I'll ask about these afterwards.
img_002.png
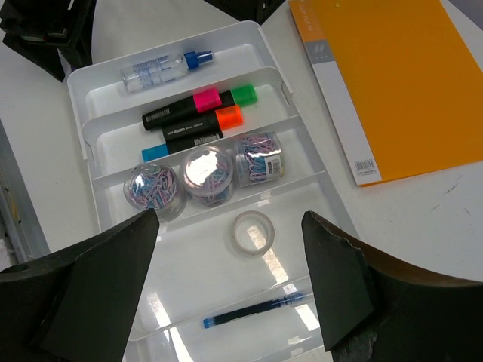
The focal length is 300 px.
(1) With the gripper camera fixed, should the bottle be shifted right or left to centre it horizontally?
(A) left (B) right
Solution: (B) right
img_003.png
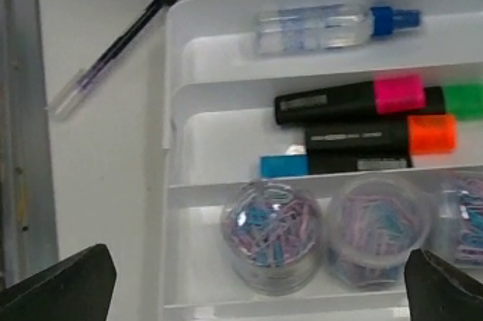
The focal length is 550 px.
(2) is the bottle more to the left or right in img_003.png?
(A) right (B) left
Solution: (A) right
